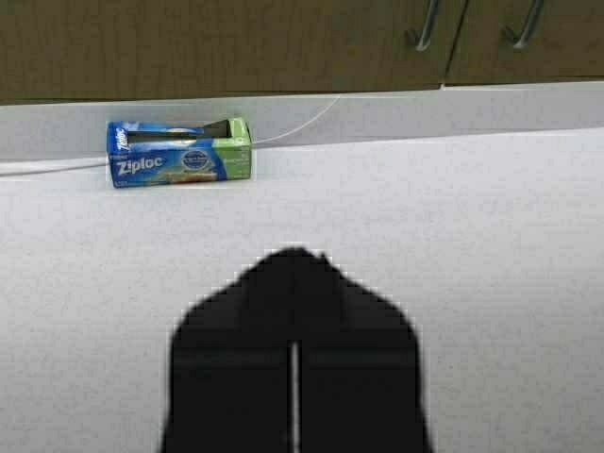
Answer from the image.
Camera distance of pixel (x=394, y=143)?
The camera is 90.6cm from pixel (x=394, y=143).

